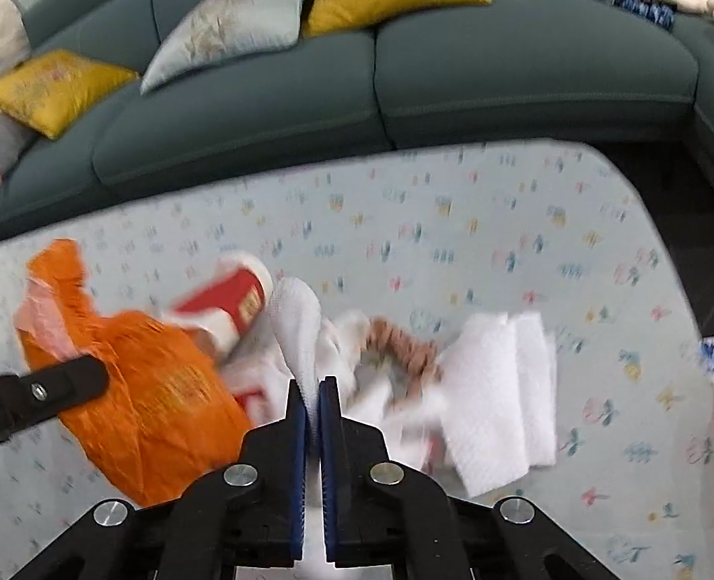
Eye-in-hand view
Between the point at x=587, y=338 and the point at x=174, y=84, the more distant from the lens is the point at x=174, y=84.
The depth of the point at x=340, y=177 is 0.400 m.
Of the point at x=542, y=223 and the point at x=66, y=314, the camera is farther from the point at x=542, y=223.
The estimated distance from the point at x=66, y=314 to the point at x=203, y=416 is 0.074 m.
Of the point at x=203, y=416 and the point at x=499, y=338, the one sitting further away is the point at x=499, y=338.
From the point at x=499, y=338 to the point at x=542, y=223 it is 0.130 m.
